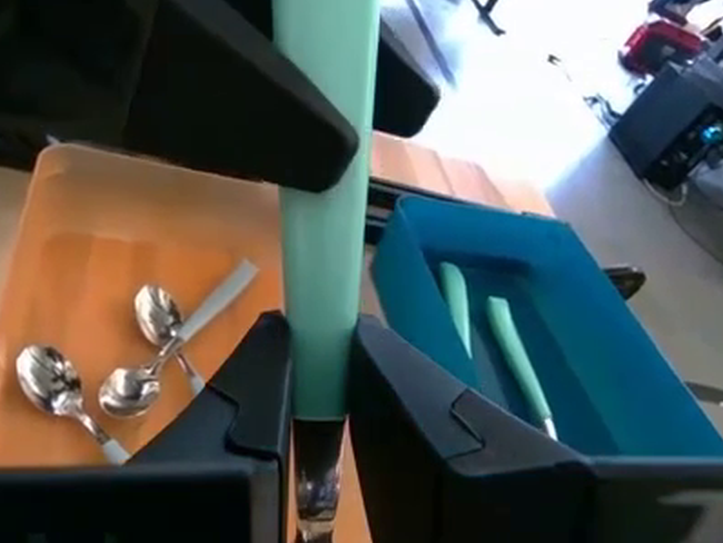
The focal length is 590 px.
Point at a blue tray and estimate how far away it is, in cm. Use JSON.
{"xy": [627, 413], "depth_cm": 45.7}
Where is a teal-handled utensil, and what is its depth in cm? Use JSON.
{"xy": [502, 322], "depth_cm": 47.2}
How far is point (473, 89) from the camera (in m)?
3.100
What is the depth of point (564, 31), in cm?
415.3
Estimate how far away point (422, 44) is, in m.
3.327
